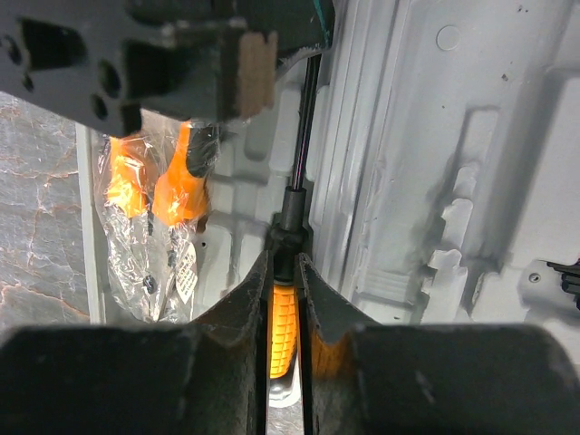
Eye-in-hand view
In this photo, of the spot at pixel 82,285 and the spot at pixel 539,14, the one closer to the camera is the spot at pixel 539,14.
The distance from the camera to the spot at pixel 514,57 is 0.123 meters.
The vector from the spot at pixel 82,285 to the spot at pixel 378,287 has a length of 0.179 meters.
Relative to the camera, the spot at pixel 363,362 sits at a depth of 0.033 meters.
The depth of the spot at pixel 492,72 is 0.126 meters.
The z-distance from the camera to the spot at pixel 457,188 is 0.136 meters.
